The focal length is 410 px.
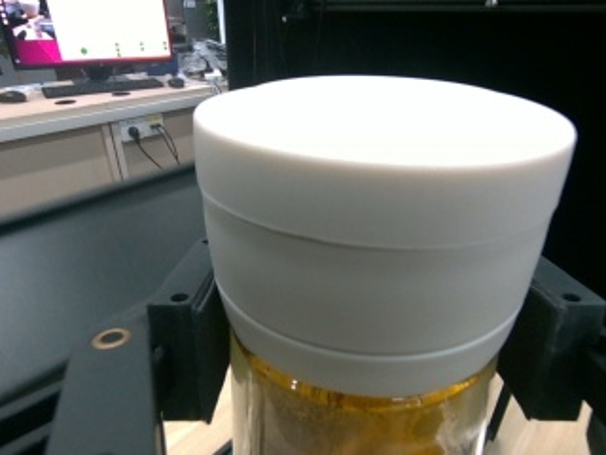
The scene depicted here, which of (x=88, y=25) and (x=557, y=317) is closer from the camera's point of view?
(x=557, y=317)

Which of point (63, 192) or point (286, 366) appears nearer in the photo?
point (286, 366)

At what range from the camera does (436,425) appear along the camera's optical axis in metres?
0.069

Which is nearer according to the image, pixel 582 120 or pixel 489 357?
pixel 489 357

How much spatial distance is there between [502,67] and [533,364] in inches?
44.58

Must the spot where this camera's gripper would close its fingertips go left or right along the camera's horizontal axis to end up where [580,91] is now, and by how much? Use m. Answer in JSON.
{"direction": "right", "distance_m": 0.630}

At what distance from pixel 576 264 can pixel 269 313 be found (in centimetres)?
120.5

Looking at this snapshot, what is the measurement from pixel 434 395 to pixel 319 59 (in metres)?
1.420

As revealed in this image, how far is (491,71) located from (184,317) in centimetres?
116.6

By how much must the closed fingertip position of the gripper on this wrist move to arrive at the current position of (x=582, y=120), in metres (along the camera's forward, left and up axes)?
(0.821, -0.643, 0.259)

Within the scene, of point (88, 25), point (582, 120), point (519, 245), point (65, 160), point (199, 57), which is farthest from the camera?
point (199, 57)

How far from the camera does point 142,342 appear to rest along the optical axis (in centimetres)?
6.7

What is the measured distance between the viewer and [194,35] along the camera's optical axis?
2.026 m

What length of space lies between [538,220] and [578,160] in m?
1.116

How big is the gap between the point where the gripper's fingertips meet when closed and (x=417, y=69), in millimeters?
1188

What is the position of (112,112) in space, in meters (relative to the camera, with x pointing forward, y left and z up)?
(1.462, 0.664, 0.401)

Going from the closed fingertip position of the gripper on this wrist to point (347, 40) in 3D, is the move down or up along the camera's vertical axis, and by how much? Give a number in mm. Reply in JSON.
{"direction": "up", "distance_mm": 589}

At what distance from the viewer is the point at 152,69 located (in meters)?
1.873

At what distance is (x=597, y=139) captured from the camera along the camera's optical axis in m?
0.925

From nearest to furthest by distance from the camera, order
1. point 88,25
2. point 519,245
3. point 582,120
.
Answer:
point 519,245 → point 582,120 → point 88,25

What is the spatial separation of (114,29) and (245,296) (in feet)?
6.569

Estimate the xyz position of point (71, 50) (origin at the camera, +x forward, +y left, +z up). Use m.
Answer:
(1.664, 0.920, 0.704)

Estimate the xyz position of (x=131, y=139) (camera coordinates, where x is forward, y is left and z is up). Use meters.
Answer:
(1.545, 0.632, 0.325)

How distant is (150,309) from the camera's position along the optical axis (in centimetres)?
7.3

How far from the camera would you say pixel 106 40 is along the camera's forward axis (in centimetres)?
171.7

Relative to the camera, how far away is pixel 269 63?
1.323 metres

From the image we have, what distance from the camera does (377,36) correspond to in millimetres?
1204
